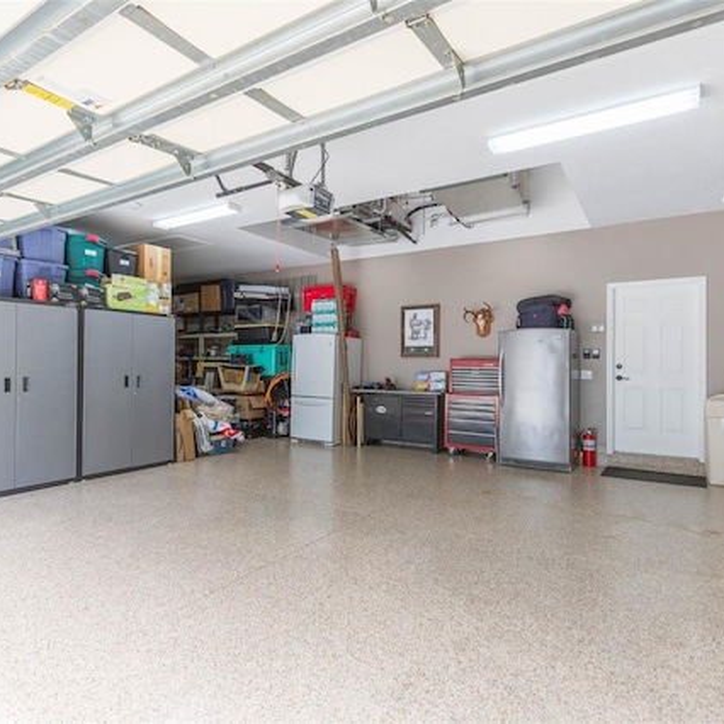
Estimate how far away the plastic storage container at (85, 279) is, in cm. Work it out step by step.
Opposite edges: (67, 271), (104, 276)
True size: about 38.9 cm
Size in pixels = sqrt((104 - 67)^2 + (276 - 271)^2) = 37 px
Focal length: about 540 px
Distance from the camera = focal length * true size / size in pixels = 540 * 38.9 / 37 = 567.7 cm
